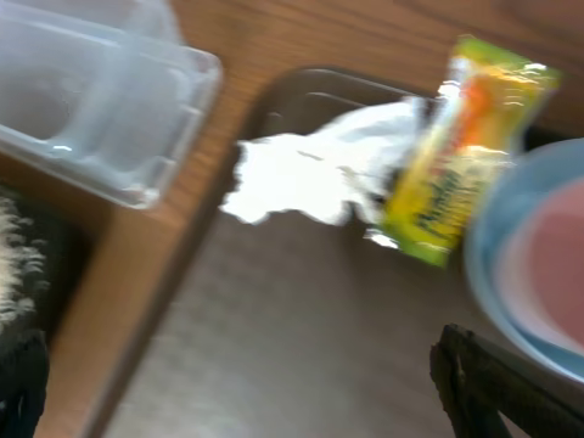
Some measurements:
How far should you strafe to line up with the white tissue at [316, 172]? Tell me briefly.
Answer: It's 5.2 centimetres right.
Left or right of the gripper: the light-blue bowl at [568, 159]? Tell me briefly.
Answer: For the light-blue bowl at [568, 159], it's right.
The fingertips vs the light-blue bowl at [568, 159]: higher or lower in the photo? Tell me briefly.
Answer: The fingertips are lower in the photo.
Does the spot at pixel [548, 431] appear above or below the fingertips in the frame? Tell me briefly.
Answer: In the frame, the spot at pixel [548, 431] is below the fingertips.
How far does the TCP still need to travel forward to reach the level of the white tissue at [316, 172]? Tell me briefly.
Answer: 17.0 centimetres along the approach axis.
